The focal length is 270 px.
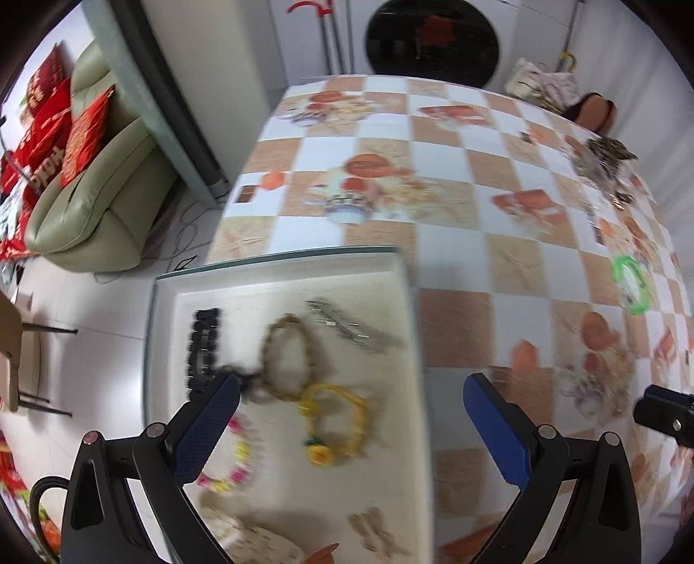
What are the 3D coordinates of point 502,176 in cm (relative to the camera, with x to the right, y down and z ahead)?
(18.0, -14.1, 25.5)

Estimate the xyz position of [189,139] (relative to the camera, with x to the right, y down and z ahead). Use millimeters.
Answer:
(-546, -533, 673)

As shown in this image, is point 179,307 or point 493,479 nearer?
point 493,479

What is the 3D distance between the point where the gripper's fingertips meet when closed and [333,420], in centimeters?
7.2

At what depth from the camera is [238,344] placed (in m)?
0.200

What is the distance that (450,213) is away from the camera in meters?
0.238

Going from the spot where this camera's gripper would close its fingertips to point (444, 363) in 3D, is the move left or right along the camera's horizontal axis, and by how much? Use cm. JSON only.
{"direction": "right", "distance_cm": 7.3}

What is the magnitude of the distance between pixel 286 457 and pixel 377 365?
0.097 metres

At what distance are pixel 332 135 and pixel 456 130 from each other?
0.539 feet

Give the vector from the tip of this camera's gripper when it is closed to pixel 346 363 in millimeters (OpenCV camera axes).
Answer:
(-2, 14, 61)

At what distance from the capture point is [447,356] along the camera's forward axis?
0.193 meters

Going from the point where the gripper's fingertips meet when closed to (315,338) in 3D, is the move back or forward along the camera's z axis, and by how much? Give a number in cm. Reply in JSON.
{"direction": "forward", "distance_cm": 6.9}

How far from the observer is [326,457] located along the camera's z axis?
0.530 ft

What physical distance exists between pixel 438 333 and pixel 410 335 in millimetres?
39

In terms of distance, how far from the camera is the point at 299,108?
0.316m

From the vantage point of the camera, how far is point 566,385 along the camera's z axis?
0.172 metres

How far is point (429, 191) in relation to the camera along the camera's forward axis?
0.249 m

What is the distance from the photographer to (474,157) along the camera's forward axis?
266 millimetres

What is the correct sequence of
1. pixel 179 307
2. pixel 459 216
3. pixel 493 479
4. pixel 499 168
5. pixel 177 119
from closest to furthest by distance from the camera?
pixel 493 479, pixel 179 307, pixel 459 216, pixel 499 168, pixel 177 119

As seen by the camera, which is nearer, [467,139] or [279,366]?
[279,366]

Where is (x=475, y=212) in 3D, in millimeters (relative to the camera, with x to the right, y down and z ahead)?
(125, -84, 237)

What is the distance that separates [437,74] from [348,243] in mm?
934

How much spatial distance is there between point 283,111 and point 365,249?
0.292 metres

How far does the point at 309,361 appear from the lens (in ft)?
0.619

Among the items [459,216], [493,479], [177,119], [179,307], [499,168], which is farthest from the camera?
[177,119]

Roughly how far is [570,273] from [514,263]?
76 mm

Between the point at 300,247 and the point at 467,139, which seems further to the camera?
the point at 467,139
